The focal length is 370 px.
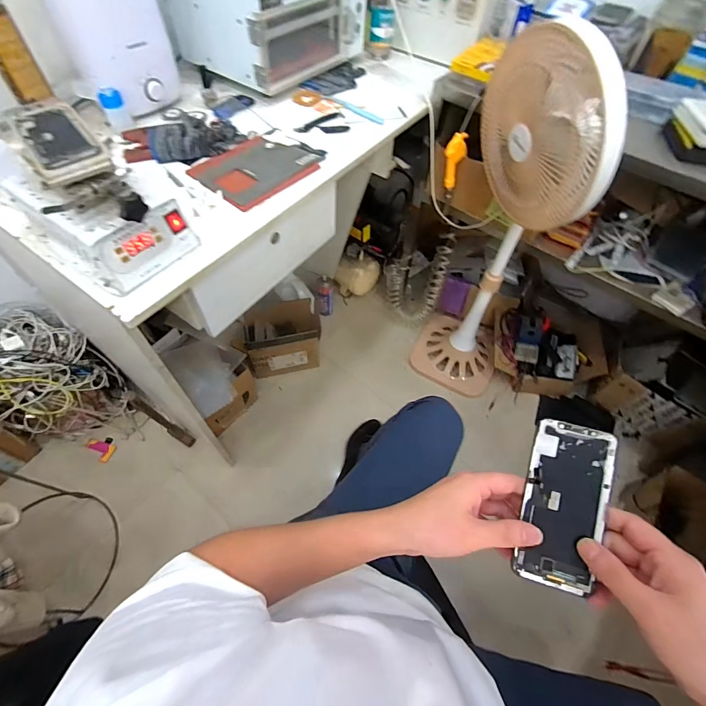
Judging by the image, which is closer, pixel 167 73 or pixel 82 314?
pixel 167 73

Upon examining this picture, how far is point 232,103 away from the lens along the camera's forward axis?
841mm

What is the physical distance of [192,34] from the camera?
2.839 ft

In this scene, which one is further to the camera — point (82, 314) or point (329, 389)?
point (329, 389)

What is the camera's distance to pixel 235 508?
1170 millimetres

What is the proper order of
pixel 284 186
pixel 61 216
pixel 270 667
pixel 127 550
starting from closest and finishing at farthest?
pixel 270 667 < pixel 61 216 < pixel 284 186 < pixel 127 550

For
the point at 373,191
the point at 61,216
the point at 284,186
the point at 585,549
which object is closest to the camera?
the point at 585,549

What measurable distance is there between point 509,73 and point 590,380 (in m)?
1.038

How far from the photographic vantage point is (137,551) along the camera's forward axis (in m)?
0.961

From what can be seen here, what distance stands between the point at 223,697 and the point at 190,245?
56.1 centimetres

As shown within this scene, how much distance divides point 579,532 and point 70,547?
1290 millimetres

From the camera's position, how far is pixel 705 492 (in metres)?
0.958

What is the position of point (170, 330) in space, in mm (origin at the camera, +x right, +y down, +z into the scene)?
(-534, -66, 1085)

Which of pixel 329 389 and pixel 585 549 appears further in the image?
pixel 329 389

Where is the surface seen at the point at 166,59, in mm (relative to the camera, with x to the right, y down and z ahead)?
(-388, -611, 769)

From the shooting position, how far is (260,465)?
1237 mm

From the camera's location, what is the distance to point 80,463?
3.746 feet

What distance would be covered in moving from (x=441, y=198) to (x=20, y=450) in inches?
55.03

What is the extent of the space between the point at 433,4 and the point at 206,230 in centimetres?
87.0

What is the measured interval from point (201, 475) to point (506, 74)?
126.0 cm

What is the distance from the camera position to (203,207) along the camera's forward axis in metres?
0.645

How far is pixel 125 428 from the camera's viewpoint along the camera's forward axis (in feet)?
3.831

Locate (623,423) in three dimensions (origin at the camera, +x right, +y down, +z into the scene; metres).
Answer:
(0.914, 0.238, 1.248)
